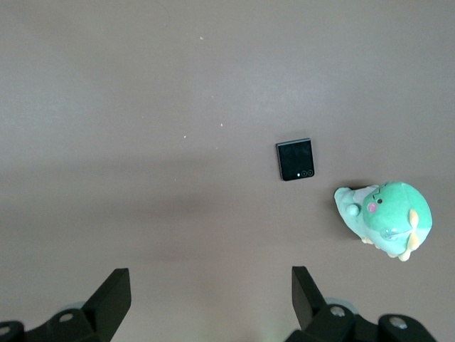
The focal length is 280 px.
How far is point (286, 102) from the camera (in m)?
0.579
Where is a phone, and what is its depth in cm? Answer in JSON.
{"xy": [296, 152], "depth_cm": 58.7}
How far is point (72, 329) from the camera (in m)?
0.097
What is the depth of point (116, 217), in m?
0.629
